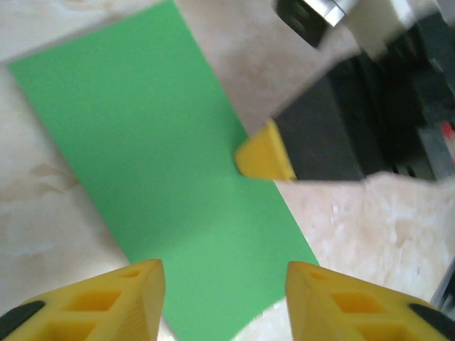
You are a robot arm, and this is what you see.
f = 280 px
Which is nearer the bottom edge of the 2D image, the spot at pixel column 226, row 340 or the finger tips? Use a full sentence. The spot at pixel column 226, row 340 is nearer the bottom of the 2D image than the finger tips.
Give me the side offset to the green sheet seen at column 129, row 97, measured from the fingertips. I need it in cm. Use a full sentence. The side-to-side move that centers the gripper on the green sheet seen at column 129, row 97 is 5.9 centimeters left.
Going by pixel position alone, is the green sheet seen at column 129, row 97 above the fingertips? Yes.
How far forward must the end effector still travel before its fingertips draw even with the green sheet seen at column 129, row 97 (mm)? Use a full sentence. Along where the gripper points, the separation between its tips and the green sheet seen at column 129, row 97 is 104 millimeters.
